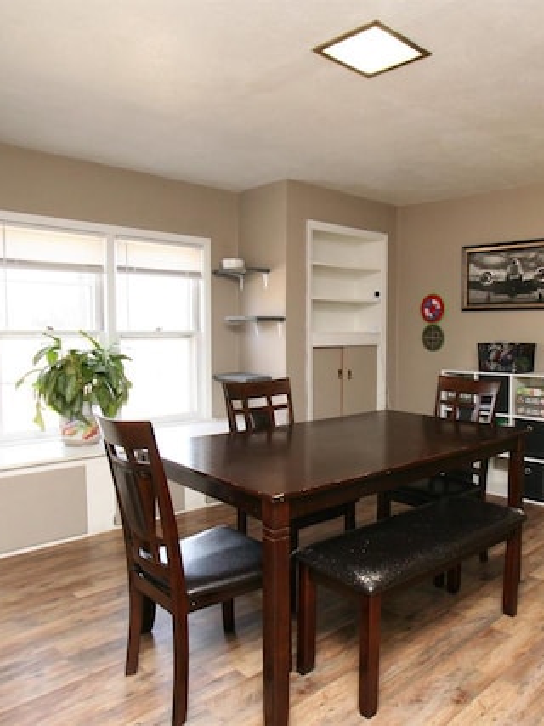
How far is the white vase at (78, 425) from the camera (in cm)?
344.9
